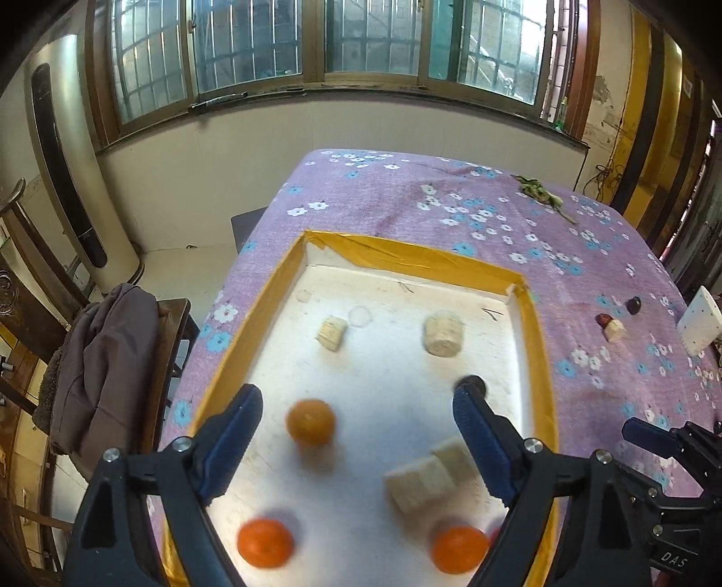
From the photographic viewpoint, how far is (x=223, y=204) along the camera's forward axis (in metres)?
1.283

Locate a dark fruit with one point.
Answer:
[470,383]

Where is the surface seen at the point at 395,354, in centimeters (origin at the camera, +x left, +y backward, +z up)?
(-3.2, -22.4, -3.5)

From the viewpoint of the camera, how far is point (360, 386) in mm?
204

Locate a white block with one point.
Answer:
(698,324)

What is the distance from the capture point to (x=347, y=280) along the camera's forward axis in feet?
0.900

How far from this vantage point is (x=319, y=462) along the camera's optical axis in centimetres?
16.5

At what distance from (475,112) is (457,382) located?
1215mm

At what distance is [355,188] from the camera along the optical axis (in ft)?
1.330

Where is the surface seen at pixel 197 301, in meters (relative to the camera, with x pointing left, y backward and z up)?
(0.808, -1.251, 0.047)

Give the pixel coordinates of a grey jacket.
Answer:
[104,361]

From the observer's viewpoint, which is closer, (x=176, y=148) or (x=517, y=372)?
(x=517, y=372)

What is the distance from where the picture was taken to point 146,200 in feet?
3.953

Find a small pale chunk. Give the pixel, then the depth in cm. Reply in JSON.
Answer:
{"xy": [332, 332], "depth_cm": 21.0}

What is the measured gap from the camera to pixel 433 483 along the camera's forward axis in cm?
13.3

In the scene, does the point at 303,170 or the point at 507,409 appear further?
the point at 303,170

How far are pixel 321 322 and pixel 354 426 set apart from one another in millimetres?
96

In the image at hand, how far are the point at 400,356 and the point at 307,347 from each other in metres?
0.076

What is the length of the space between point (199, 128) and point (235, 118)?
0.651ft

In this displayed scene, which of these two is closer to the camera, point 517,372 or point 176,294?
point 517,372

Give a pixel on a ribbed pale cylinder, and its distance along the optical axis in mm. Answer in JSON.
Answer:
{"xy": [443, 334], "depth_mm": 207}

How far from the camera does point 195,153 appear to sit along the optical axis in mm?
1039
